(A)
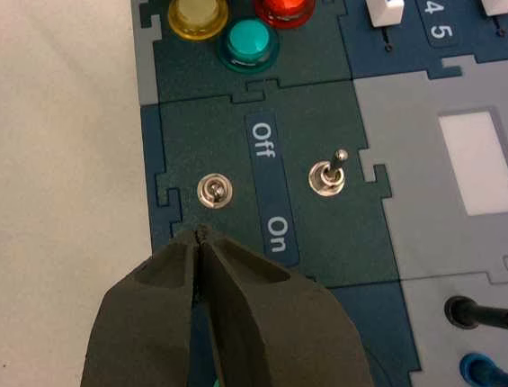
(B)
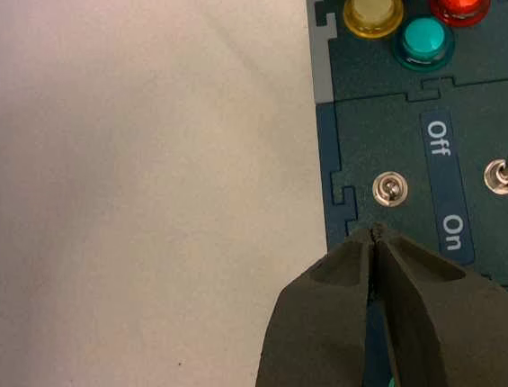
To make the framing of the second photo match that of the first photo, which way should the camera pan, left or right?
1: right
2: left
1
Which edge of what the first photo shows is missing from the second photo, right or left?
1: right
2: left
1
